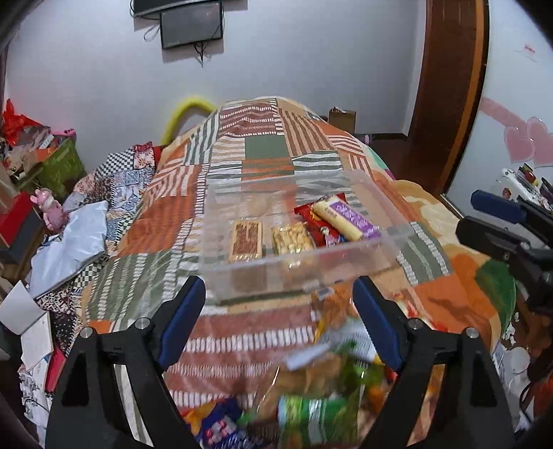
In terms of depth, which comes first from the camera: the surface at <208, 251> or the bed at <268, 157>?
The surface at <208, 251>

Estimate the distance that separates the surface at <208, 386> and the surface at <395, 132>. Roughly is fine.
2.59 m

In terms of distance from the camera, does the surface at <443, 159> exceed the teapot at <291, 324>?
I can't find the teapot in this picture.

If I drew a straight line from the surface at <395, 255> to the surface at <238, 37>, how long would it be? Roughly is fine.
1.55 m

